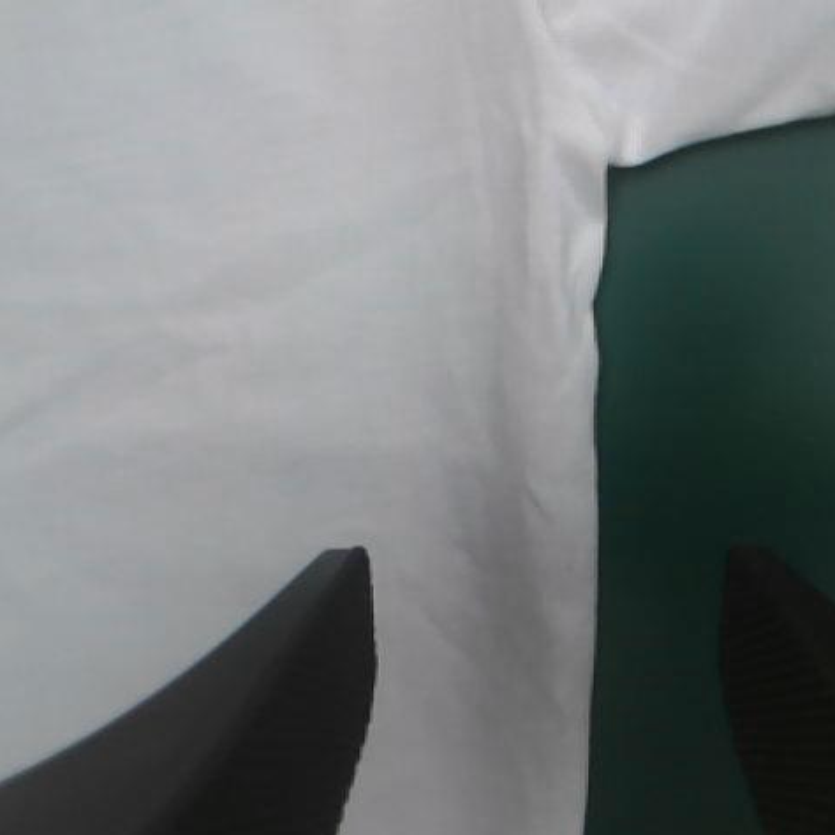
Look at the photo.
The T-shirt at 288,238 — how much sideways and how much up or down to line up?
Slide 4.9cm to the left and 3.9cm up.
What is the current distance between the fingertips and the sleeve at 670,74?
roughly 9.5cm
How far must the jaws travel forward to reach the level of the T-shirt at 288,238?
I'd say 6.6cm.
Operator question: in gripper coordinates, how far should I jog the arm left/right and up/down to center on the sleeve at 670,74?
The gripper should go 2.3cm to the right and 6.9cm up.
